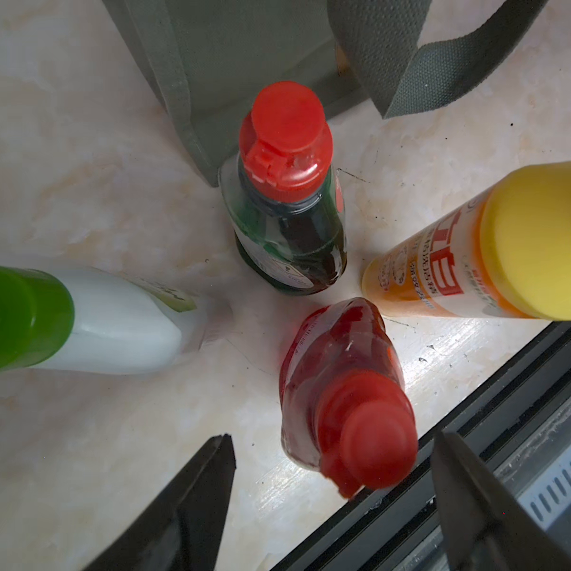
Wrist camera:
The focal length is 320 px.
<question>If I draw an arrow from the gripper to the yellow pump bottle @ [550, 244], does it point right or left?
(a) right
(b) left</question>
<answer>a</answer>
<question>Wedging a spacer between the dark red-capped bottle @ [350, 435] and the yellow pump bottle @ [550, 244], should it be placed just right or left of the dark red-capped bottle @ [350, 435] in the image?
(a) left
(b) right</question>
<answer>b</answer>
